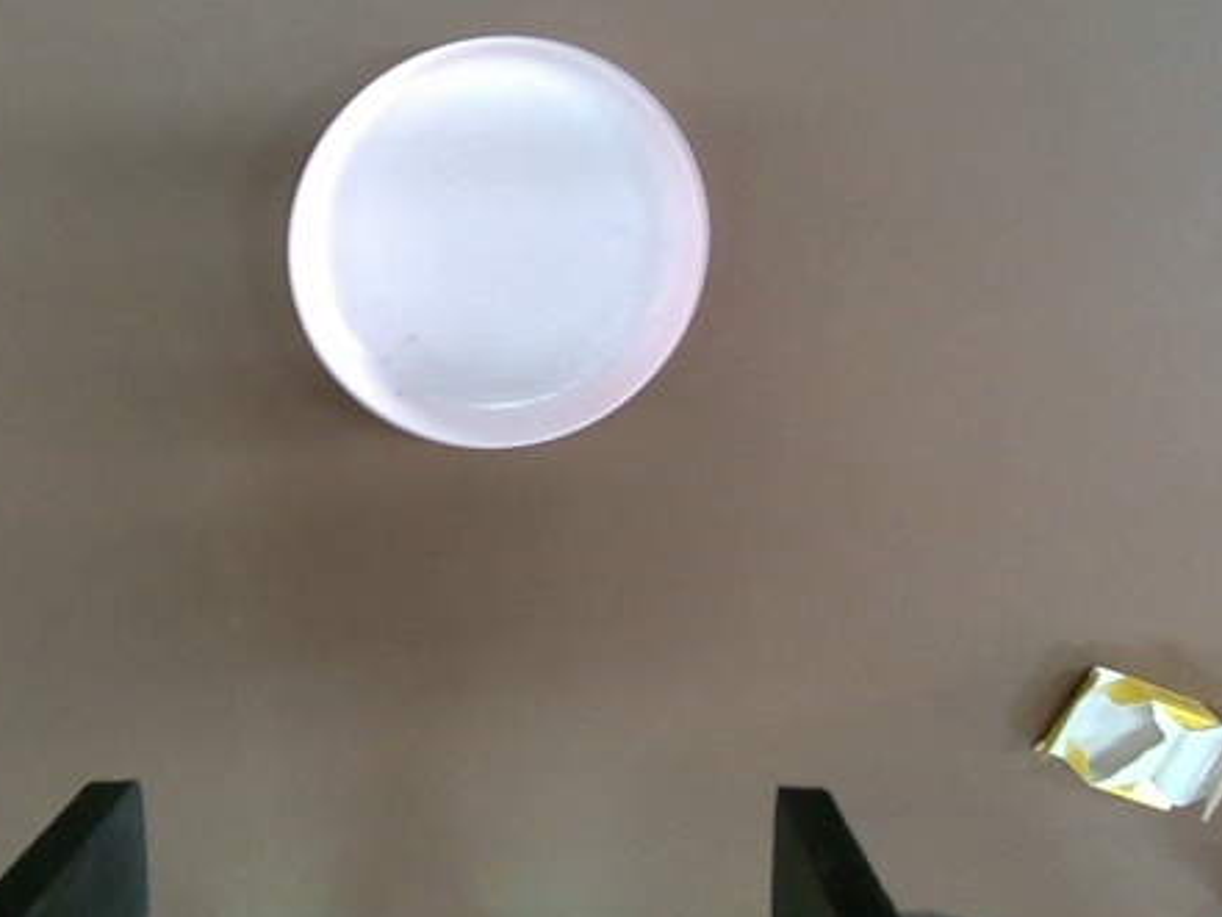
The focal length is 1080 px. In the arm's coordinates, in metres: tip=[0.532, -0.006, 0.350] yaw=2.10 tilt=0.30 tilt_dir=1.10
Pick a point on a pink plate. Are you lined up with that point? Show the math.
Pink plate: at (500, 245)
Going straight down, the gripper lands at: (379, 281)
Gap right in the picture ~ 0.056 m
Gap up in the picture ~ 0.014 m
Picture right, in the arm's axes = (cos(yaw), sin(yaw)) = (cos(2.10), sin(2.10)) = (-0.505, 0.863)
Picture up, in the arm's axes = (-sin(yaw), cos(yaw)) = (-0.863, -0.505)
Move = gap right * picture right + gap up * picture up = 0.056 * (-0.505, 0.863) + 0.014 * (-0.863, -0.505) = (-0.040, 0.041) m
Target = tip + move = (0.532, -0.006) + (-0.040, 0.041) = (0.492, 0.035) m
Length of the move = sqrt((-0.040)**2 + 0.041**2) = 0.057 m
Lined up (within 0.02 m)? 0.057 >= 0.02, so no
